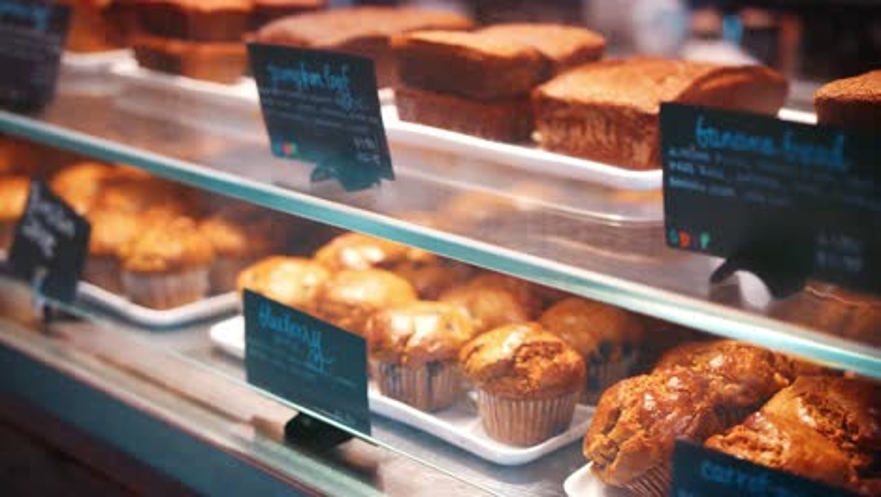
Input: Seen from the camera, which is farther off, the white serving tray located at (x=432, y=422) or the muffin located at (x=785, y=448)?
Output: the white serving tray
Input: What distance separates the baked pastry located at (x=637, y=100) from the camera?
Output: approx. 45.3 inches
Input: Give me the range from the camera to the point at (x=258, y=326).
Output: approx. 47.4 inches
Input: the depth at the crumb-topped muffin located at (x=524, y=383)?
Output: approx. 45.2 inches
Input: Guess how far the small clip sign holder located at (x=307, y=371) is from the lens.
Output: approx. 46.0 inches
